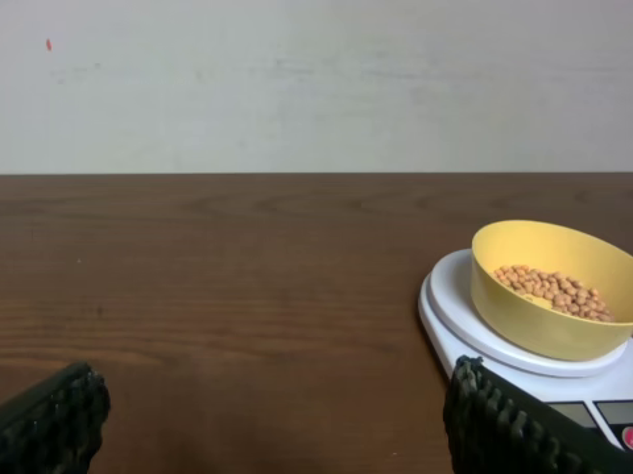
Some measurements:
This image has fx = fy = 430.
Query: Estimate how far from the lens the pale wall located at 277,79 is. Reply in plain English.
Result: 552 mm or so.
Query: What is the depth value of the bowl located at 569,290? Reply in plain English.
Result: Roughly 340 mm.
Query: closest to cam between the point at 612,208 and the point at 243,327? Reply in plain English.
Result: The point at 243,327 is closer.
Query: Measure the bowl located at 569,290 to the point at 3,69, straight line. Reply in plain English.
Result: 634 mm or so.
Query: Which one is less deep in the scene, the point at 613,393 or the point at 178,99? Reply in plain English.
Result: Closer: the point at 613,393
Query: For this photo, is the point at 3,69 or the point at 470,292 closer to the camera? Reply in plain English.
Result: The point at 470,292 sits closer.
